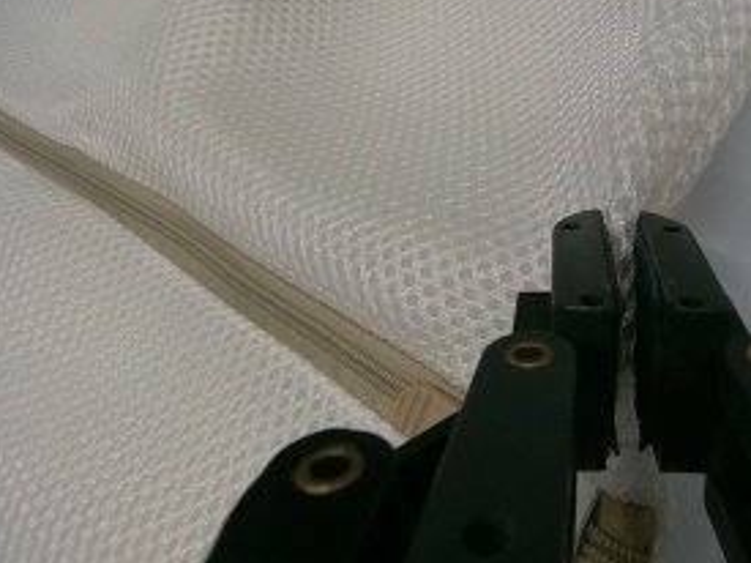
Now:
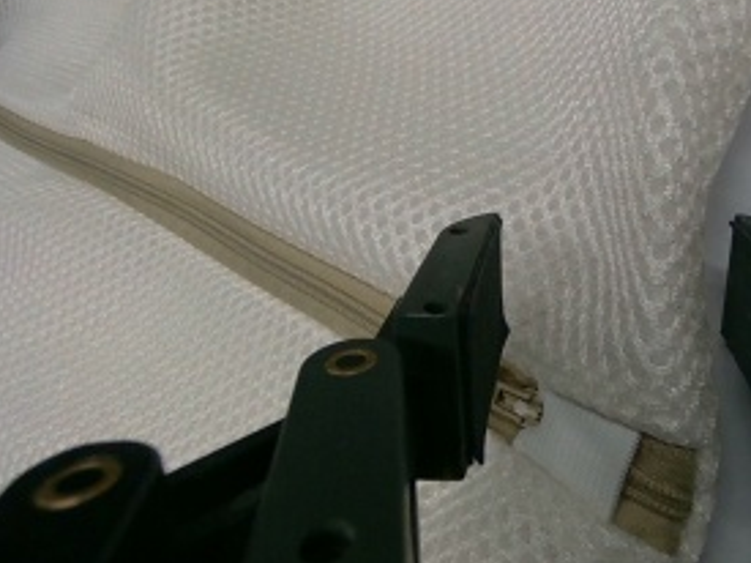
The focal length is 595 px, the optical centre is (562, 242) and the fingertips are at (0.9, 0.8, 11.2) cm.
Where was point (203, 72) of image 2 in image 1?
[211, 102]
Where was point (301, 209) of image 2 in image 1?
[293, 243]
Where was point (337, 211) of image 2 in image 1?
[328, 249]
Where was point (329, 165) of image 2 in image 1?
[324, 203]
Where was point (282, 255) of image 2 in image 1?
[269, 286]
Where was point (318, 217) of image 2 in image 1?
[308, 252]
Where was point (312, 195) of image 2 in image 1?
[305, 231]
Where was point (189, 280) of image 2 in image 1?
[173, 302]
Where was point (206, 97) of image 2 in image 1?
[210, 126]
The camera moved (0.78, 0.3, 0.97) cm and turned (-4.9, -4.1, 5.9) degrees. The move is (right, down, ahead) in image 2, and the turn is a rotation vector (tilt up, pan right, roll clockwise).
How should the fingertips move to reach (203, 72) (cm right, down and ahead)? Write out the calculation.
Same point in image 1: (211, 102)
Lens distortion: small
Corrected for the turn = (211, 102) rotated by (4.9, 4.1, -5.9) degrees = (245, 88)
Disparity in x = 245 − 203 = 42 px
Pixels from centre = 245 − 562 = -317 px
Depth = (focal length × move right − pixels from centre × move ahead) ÷ disparity = (595 × 0.78 − (-317) × 0.97) ÷ 42 = (464.1 − (-307.49)) ÷ 42 = 771.59 ÷ 42 = 18.4 cm
Right of the camera = (x − centre x) × depth ÷ focal length = (203 − 562) × 18.4 ÷ 595 = -11.1 cm
Down from the camera = (y − centre y) × depth ÷ focal length = (72 − 242) × 18.4 ÷ 595 = -5.3 cm
Offset = (right, down, depth) − fingertips = (-11.1, -5.3, 18.4) − (0.9, 0.8, 11.2) = (-12.0, -6.1, 7.2) cm
Between the fingers? no
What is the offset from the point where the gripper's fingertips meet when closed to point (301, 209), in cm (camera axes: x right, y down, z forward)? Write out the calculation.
Same point in image 1: (293, 243)
Lens distortion: small
Corrected for the turn = (293, 243) rotated by (4.9, 4.1, -5.9) degrees = (341, 218)
Disparity in x = 341 − 301 = 40 px
Pixels from centre = 341 − 562 = -221 px
Depth = (focal length × move right − pixels from centre × move ahead) ÷ disparity = (595 × 0.78 − (-221) × 0.97) ÷ 40 = (464.1 − (-214.37)) ÷ 40 = 678.47 ÷ 40 = 17.0 cm
Right of the camera = (x − centre x) × depth ÷ focal length = (301 − 562) × 17.0 ÷ 595 = -7.5 cm
Down from the camera = (y − centre y) × depth ÷ focal length = (209 − 242) × 17.0 ÷ 595 = -0.9 cm
Offset = (right, down, depth) − fingertips = (-7.5, -0.9, 17.0) − (0.9, 0.8, 11.2) = (-8.4, -1.7, 5.8) cm
Between the fingers? no
